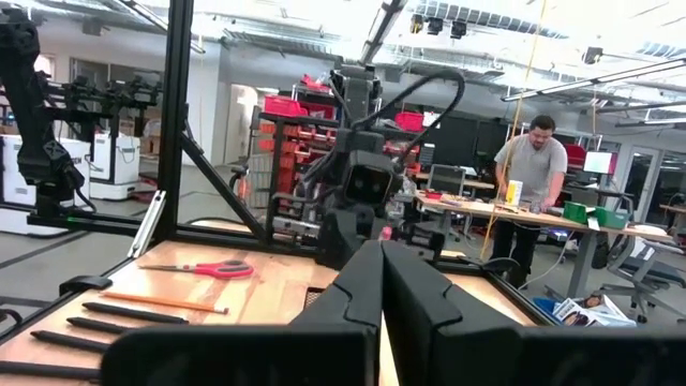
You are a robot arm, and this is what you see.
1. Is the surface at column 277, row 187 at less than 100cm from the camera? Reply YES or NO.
NO
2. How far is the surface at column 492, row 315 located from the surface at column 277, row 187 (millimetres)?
2656mm
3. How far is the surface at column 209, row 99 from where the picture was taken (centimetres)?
I'd estimate 489.6cm.
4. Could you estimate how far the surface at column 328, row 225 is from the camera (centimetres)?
That's 33.4cm.
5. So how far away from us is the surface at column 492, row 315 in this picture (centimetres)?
Maybe 6.0cm.
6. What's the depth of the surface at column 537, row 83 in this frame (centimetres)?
It's 501.9cm away.
